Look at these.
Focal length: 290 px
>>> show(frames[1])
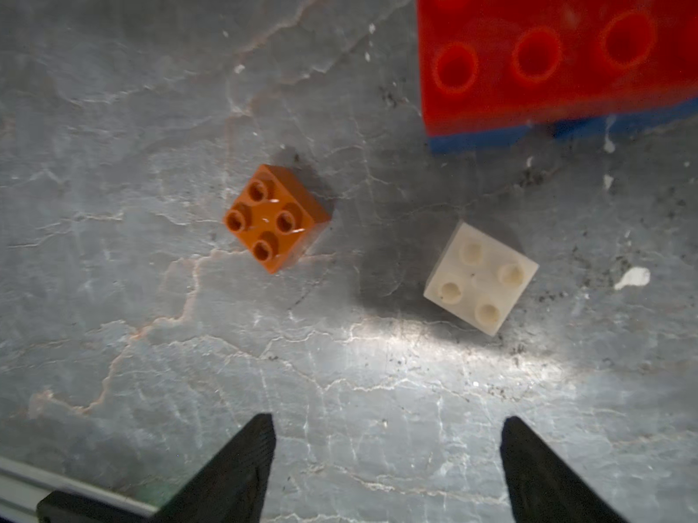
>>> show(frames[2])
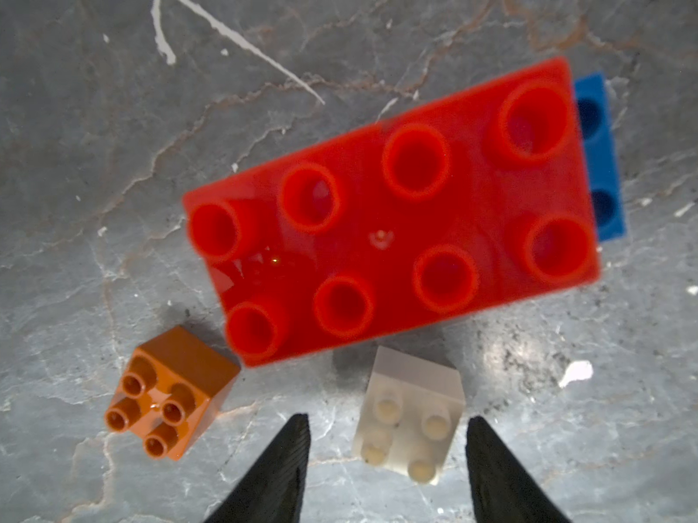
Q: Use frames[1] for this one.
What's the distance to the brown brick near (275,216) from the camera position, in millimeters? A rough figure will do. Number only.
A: 118
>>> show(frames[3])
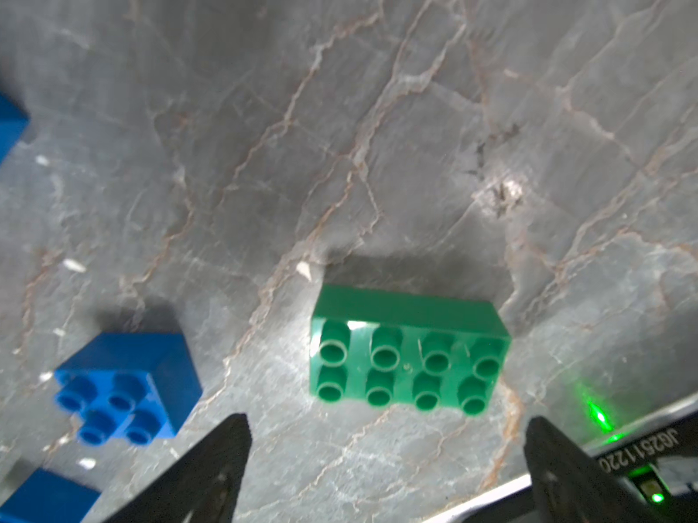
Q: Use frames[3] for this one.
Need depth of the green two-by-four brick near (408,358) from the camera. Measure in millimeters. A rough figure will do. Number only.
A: 97
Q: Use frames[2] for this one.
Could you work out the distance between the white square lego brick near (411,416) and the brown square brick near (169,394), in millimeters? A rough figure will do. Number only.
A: 85
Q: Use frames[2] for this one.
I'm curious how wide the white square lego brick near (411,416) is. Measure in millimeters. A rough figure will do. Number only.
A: 31
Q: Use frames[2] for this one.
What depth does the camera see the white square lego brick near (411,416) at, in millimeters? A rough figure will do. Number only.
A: 95
